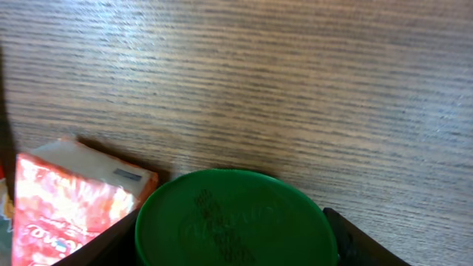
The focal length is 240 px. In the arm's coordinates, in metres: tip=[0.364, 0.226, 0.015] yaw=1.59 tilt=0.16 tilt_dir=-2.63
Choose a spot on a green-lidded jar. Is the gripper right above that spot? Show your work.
Green-lidded jar: at (225, 217)
Spot straight below the gripper: (238, 188)
Gap right in the image ≈ -0.002 m
Gap up in the image ≈ 0.013 m (as if seen from straight overhead; perspective puts the point's pixel below the landing spot)
Image right, in the arm's axes = (cos(yaw), sin(yaw)) = (cos(1.59), sin(1.59)) = (-0.019, 1.000)
Image up, in the arm's axes = (-sin(yaw), cos(yaw)) = (-1.000, -0.019)
Move = gap right × image right + gap up × image up = -0.002 × (-0.019, 1.000) + 0.013 × (-1.000, -0.019) = (-0.013, -0.002) m
New position = tip + move = (0.364, 0.226) + (-0.013, -0.002) = (0.351, 0.224) m
Distance to move = √((-0.013)² + (-0.002)²) = 0.013 m
Lined up (within 0.02 m)? 0.013 < 0.02, so yes
